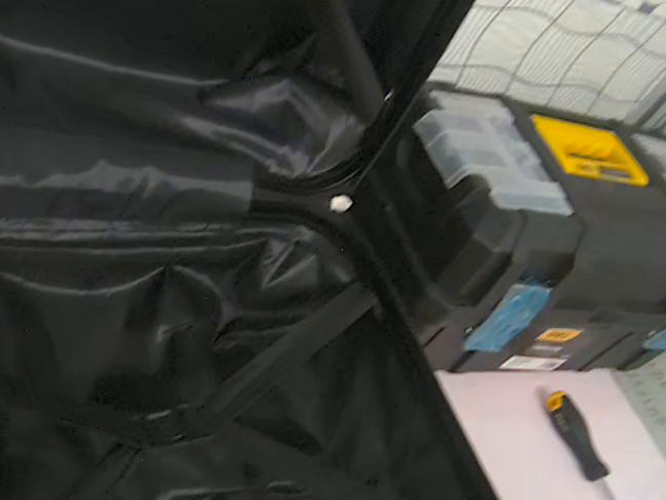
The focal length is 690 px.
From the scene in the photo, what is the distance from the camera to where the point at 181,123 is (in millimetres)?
485

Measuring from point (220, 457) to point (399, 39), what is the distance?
11.23 inches

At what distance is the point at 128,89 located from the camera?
1.522 ft

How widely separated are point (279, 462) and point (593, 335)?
38.7 centimetres

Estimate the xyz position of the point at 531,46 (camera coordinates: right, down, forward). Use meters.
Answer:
(0.178, -0.173, 0.731)

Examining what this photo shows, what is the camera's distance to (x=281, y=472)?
1.508ft

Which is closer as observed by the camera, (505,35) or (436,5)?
(436,5)

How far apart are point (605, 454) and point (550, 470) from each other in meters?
0.088

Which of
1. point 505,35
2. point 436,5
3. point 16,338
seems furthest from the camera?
point 505,35

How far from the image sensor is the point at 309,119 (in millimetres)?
533

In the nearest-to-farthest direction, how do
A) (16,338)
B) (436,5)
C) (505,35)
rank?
1. (16,338)
2. (436,5)
3. (505,35)

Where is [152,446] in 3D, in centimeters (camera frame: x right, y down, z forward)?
(-11.4, 11.5, 41.0)

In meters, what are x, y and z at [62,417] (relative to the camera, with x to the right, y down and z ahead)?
(-0.166, 0.095, 0.393)

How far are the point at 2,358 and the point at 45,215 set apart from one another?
0.289 ft

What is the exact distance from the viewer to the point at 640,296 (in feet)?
2.247

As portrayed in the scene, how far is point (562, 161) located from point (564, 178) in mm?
31

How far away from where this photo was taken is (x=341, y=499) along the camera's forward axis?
454 mm

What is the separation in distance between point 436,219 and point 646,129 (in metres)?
0.338

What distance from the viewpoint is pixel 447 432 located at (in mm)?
474

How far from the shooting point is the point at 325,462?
0.475 m

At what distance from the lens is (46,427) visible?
40.0 cm

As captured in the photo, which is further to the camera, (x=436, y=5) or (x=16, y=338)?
(x=436, y=5)
